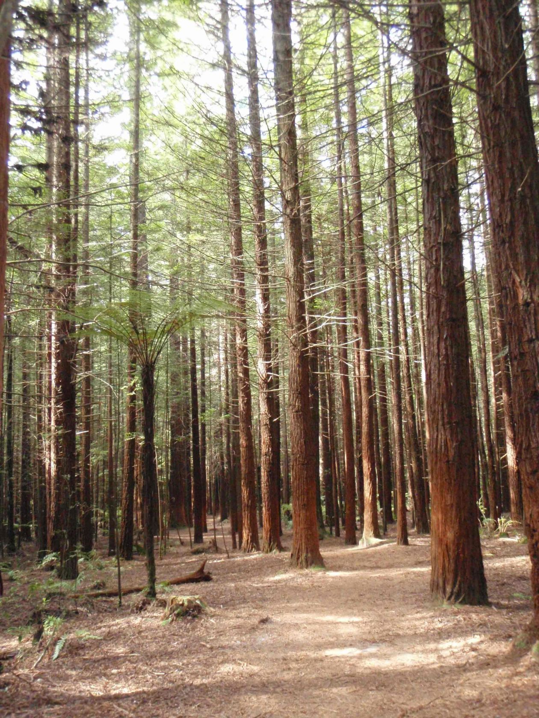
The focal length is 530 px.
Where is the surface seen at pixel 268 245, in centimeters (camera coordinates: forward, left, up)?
(1734, 2, 370)

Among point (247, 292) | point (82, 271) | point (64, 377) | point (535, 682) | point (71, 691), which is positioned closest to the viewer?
point (535, 682)

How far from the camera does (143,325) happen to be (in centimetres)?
723

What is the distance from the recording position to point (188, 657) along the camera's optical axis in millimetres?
4938

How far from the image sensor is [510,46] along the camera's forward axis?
13.3 feet

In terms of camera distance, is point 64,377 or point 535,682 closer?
point 535,682

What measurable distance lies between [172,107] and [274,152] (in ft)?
6.78

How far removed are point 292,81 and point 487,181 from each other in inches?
134

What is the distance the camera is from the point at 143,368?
7156 mm

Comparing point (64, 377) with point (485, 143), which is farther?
point (64, 377)

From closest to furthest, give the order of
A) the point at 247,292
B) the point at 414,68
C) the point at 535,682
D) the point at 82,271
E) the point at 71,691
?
the point at 535,682, the point at 71,691, the point at 414,68, the point at 82,271, the point at 247,292

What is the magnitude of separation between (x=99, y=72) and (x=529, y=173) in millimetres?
5071

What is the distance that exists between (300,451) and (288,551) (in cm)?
412

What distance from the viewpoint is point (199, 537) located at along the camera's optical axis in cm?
1925

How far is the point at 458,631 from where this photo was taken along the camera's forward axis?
4.93m

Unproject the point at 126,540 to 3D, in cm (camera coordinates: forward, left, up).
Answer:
(1557, 419, -534)

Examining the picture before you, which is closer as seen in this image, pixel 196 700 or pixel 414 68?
pixel 196 700

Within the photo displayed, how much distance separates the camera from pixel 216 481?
35.9 metres

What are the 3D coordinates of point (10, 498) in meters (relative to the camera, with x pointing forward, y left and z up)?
(19.98, 9.76, -5.26)

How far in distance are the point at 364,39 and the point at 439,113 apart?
2.04 metres

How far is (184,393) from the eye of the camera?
23672mm

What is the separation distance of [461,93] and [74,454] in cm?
882

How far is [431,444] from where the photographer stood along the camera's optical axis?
6.11 meters
